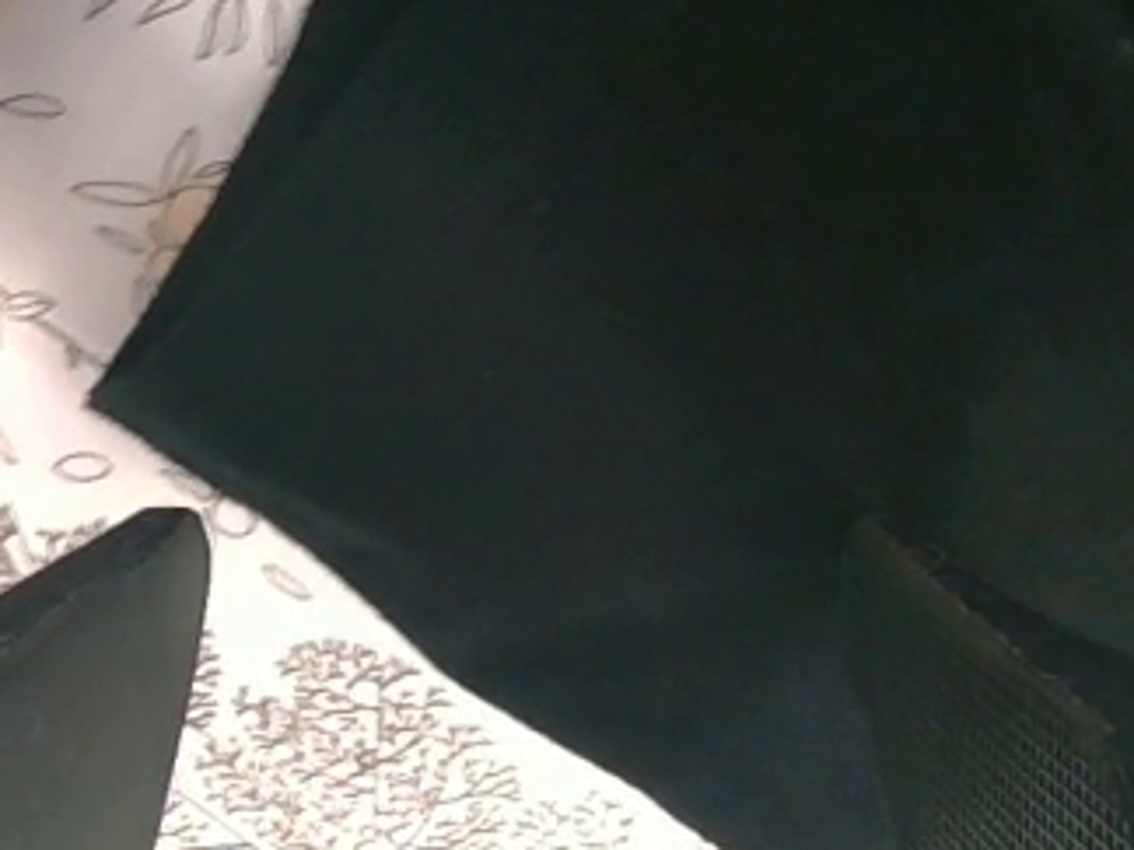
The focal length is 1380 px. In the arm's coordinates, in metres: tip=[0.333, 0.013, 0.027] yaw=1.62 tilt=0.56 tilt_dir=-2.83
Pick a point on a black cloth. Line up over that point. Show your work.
Black cloth: pixel (985, 43)
Spot straight below the gripper: (529, 505)
Gap right in the image: about 0.045 m
Gap up in the image: about 0.054 m
Image right, in the arm's axes = (cos(yaw), sin(yaw)) = (cos(1.62), sin(1.62)) = (-0.049, 0.999)
Image up, in the arm's axes = (-sin(yaw), cos(yaw)) = (-0.999, -0.049)
Move = gap right * image right + gap up * image up = 0.045 * (-0.049, 0.999) + 0.054 * (-0.999, -0.049) = (-0.056, 0.042) m
Goal = tip + move = (0.333, 0.013) + (-0.056, 0.042) = (0.277, 0.055) m
Length of the move = sqrt((-0.056)^2 + 0.042^2) = 0.070 m
Lined up before the move (within 0.02 m)? 0.070 >= 0.02, so no
